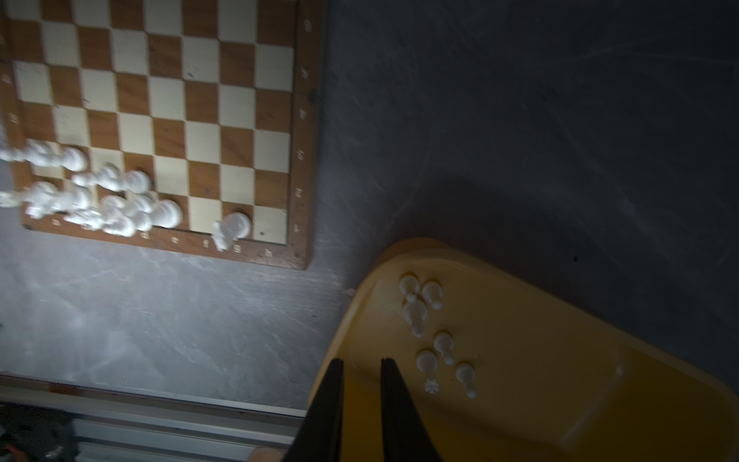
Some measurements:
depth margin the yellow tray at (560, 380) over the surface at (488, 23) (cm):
4.6
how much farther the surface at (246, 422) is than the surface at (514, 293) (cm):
6.4
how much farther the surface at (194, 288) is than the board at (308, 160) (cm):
4.9
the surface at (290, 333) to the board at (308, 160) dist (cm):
14.6
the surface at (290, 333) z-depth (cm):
23.4
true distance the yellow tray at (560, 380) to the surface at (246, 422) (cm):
29.9
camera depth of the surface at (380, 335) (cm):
22.2
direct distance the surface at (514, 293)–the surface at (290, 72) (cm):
22.4
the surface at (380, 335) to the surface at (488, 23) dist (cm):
23.0
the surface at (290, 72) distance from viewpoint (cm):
17.2
